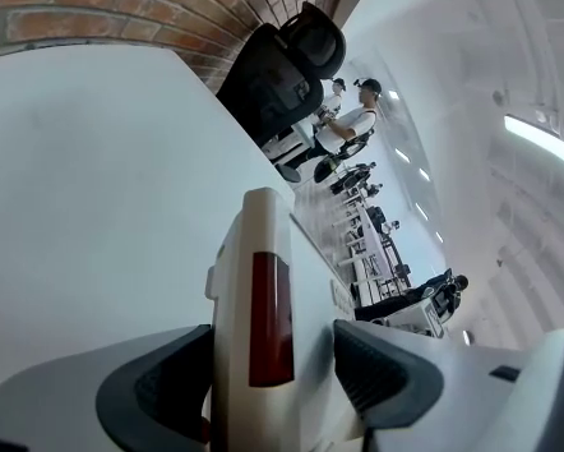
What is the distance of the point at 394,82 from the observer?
84.71 inches

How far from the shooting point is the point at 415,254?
4118 mm

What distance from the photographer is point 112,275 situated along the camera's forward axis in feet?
0.467

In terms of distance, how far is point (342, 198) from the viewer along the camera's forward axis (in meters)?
5.191

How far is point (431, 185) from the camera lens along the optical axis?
3079mm

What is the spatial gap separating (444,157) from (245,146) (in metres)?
3.619

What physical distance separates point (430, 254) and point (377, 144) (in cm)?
297.4

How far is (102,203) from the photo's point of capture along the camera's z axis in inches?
6.18

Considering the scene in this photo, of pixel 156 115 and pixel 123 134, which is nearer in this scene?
pixel 123 134

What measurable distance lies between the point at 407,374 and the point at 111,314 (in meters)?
0.208

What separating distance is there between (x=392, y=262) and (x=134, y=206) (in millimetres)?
4526

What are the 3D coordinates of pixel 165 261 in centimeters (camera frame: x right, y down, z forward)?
(-13.3, 4.0, 19.7)

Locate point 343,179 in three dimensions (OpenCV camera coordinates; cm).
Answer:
(165.9, -125.0, 501.6)

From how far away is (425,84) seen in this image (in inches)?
79.98

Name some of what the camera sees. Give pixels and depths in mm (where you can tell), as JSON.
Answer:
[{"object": "telephone", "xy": [253, 326], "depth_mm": 58}, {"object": "table", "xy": [54, 187]}]

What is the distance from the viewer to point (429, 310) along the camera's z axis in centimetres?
20.8

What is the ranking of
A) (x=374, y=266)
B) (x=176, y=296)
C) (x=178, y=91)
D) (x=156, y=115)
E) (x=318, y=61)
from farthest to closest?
(x=374, y=266)
(x=318, y=61)
(x=178, y=91)
(x=156, y=115)
(x=176, y=296)

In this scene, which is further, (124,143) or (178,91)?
(178,91)
